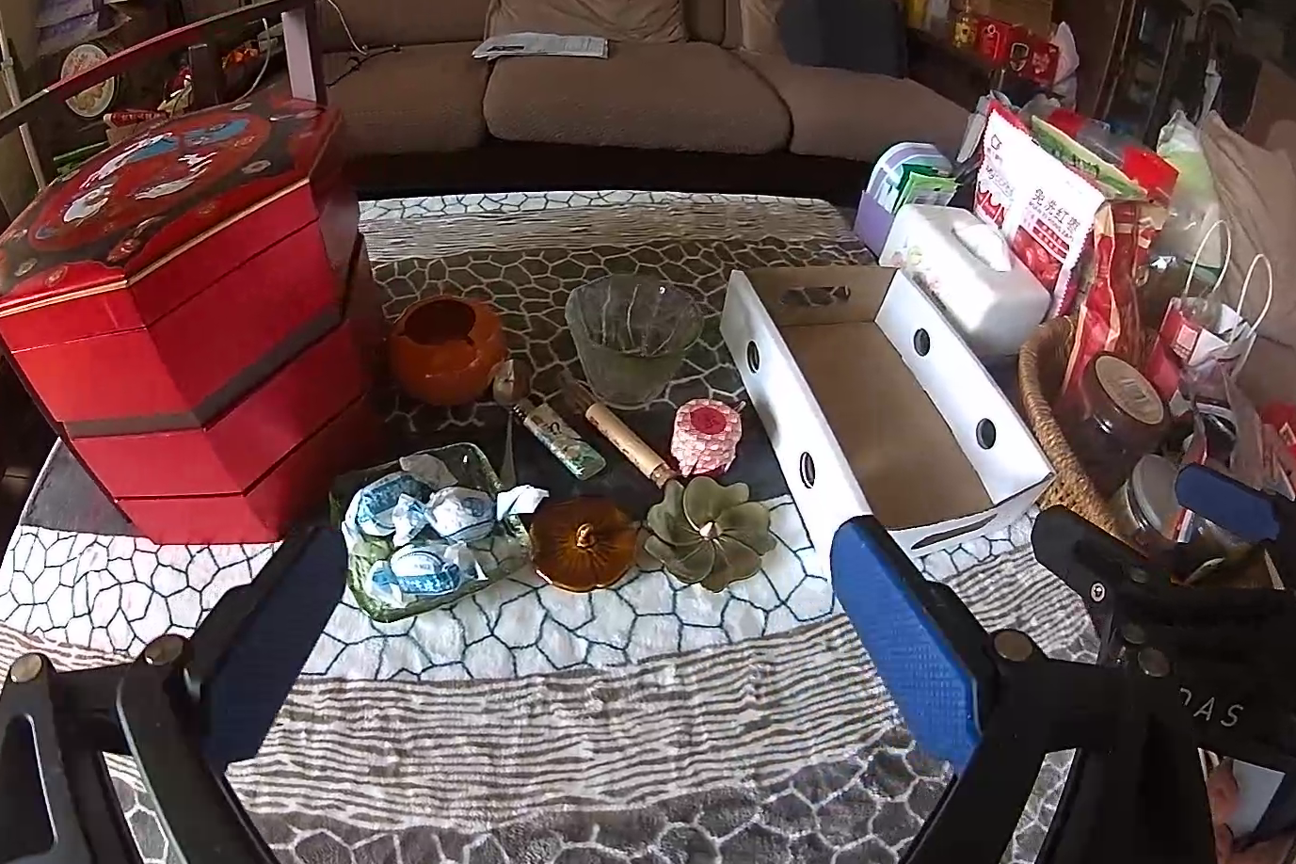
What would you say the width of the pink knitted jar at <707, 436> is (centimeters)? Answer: 4.6
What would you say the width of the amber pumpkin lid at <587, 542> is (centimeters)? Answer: 6.5
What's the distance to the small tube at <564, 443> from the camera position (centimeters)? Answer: 39.5
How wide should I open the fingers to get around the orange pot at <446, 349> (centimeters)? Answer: 8.9
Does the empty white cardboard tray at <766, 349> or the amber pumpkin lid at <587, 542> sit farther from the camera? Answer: empty white cardboard tray
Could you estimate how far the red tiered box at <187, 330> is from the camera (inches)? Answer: 9.0
